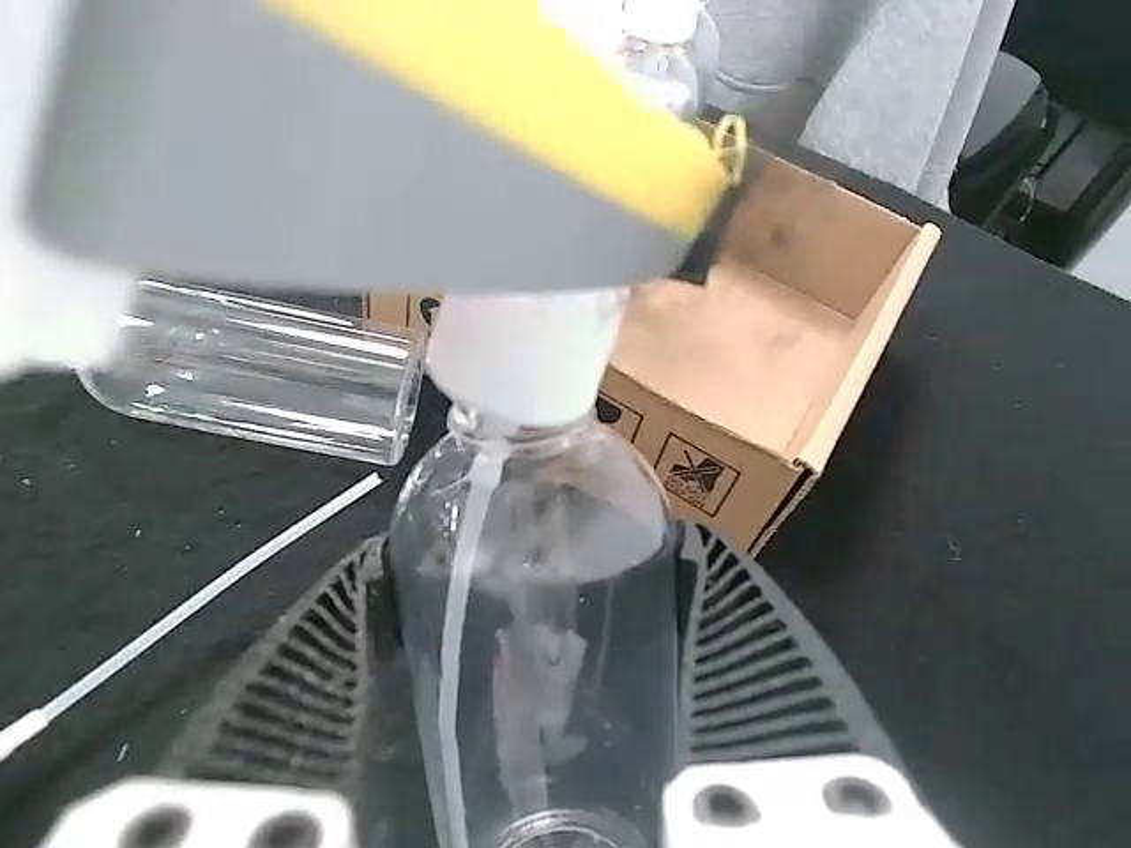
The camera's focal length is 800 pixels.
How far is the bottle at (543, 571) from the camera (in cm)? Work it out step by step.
Actual size ~ 4.2 cm
Endpoints: (393, 575), (674, 568)
Apparent size = sqrt((674 - 393)**2 + (575 - 568)**2) = 281 px
Distance = focal length * actual size / apparent size = 800 * 4.2 / 281 = 12.0 cm
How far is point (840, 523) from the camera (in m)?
0.267
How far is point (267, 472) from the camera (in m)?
0.235
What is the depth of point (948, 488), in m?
0.288
